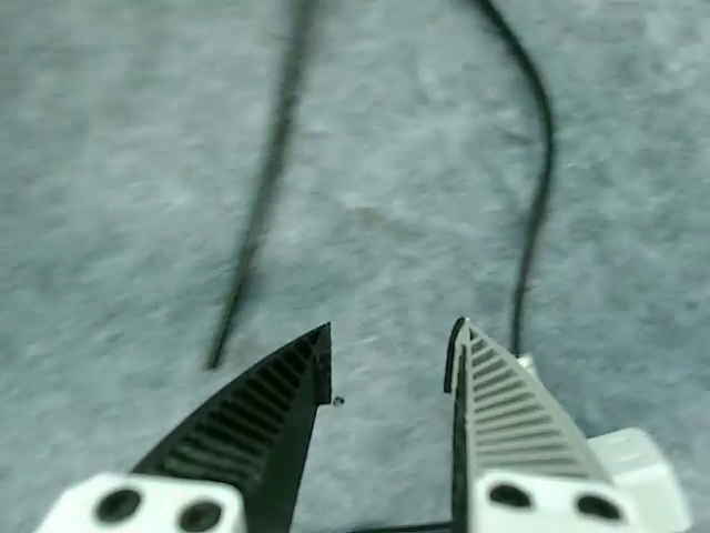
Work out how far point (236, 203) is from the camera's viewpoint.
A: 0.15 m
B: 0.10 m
A
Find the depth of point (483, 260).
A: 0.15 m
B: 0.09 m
A
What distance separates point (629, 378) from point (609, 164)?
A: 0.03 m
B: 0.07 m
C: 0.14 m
B
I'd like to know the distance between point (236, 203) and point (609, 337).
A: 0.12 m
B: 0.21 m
A
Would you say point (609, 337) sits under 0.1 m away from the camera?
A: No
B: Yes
A
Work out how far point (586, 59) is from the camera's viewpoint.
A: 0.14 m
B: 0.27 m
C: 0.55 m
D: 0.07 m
A
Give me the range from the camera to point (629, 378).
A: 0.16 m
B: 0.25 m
A
